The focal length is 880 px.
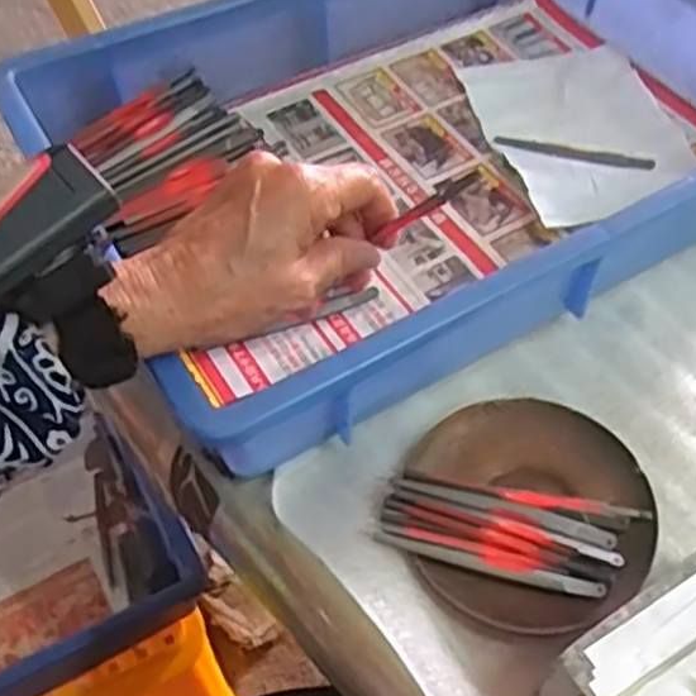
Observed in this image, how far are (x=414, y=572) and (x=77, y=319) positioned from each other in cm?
17.8

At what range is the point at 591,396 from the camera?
17.55 inches

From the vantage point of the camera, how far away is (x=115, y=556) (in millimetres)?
720

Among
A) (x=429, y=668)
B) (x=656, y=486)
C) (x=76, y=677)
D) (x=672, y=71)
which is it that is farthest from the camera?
(x=76, y=677)

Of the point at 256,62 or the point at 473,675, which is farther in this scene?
the point at 256,62

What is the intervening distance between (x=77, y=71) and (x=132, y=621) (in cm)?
36.7

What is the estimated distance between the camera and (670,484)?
0.415 metres

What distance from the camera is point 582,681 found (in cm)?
31.4

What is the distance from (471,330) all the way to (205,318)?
0.132 metres

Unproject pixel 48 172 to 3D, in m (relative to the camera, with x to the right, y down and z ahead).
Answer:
(-0.108, -0.063, 0.323)

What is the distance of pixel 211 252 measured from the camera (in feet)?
1.163

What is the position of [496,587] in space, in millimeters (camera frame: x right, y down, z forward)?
(65, 105, 384)

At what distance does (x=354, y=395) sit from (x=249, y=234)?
9.2cm

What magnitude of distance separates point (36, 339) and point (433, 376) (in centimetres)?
19.6

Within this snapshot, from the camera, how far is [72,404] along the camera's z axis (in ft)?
1.140

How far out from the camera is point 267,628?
36.79 inches

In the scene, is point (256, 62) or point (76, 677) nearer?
point (256, 62)

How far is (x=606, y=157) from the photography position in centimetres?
55.8

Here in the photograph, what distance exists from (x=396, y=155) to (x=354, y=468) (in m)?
0.235

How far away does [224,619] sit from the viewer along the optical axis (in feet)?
3.074

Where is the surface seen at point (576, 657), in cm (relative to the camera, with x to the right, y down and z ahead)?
(8.4, 11.3, 32.0)

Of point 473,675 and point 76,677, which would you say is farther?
point 76,677

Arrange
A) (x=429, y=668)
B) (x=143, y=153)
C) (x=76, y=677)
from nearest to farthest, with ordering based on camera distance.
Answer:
(x=429, y=668) < (x=143, y=153) < (x=76, y=677)
